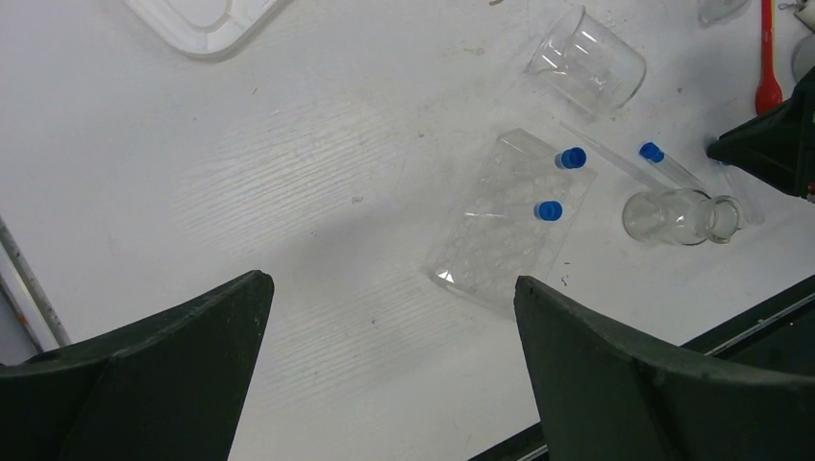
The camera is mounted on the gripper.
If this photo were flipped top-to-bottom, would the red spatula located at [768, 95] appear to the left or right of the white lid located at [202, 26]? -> Right.
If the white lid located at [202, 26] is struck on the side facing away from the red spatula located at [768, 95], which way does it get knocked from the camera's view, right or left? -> Right.
